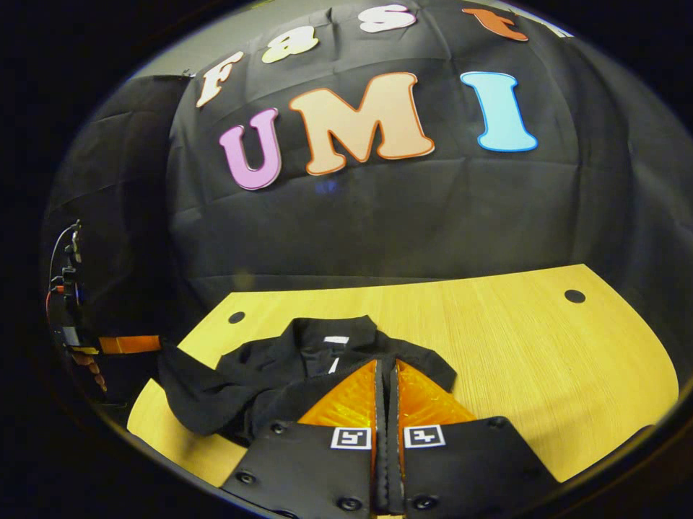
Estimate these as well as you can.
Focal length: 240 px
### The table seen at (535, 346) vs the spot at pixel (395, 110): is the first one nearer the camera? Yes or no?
yes

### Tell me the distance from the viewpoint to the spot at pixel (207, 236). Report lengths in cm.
89.7

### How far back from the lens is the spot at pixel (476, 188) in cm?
53.6

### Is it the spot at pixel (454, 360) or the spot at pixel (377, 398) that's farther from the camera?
spot at pixel (454, 360)

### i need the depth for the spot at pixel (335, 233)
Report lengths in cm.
73.1

